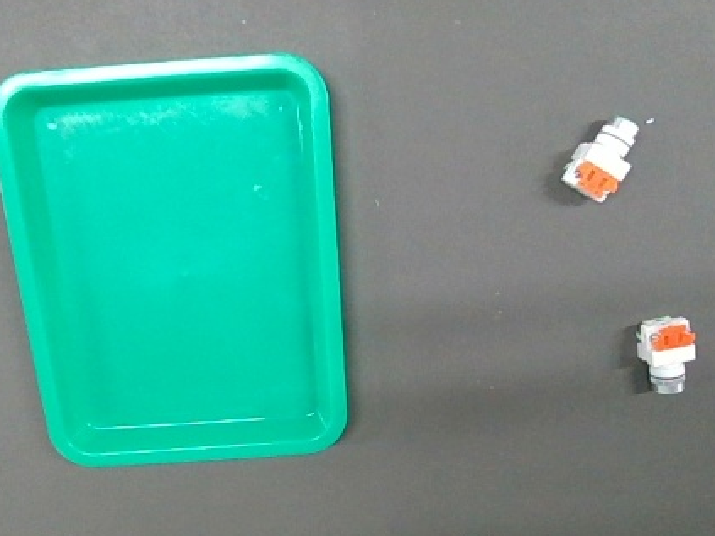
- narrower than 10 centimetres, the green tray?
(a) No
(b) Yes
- (a) No
